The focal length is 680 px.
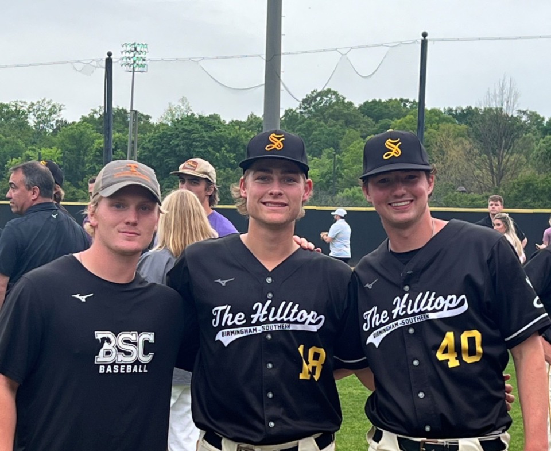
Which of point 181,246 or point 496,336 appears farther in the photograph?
point 181,246

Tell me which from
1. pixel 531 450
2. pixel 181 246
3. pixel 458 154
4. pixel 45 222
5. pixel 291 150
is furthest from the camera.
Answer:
pixel 458 154

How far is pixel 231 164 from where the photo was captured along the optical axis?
38594 millimetres

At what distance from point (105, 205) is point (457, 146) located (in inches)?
1229

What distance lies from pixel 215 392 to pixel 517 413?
16.8ft

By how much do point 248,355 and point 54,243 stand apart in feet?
10.3

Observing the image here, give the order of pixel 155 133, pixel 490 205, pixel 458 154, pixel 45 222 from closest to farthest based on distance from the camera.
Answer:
1. pixel 45 222
2. pixel 490 205
3. pixel 458 154
4. pixel 155 133

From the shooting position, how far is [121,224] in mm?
2656

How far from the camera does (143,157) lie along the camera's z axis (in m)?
42.4

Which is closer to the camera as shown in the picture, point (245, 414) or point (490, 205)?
point (245, 414)

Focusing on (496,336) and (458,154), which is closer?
(496,336)

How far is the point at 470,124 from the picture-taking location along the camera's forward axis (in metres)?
41.9

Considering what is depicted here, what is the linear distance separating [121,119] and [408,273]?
5367cm

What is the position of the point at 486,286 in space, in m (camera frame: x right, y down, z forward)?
(0.84, 0.24, 2.72)

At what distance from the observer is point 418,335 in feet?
9.02

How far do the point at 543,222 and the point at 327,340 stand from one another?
1750 cm

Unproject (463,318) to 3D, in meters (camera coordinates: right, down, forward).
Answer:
(0.75, 0.37, 2.70)

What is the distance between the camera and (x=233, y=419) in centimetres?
282

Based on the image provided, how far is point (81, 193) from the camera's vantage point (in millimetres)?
29844

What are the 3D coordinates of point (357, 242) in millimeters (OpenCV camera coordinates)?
(2634, 551, 21797)

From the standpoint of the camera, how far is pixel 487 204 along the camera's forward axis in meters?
22.5

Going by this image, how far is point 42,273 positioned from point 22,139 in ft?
150

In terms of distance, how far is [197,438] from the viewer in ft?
15.7
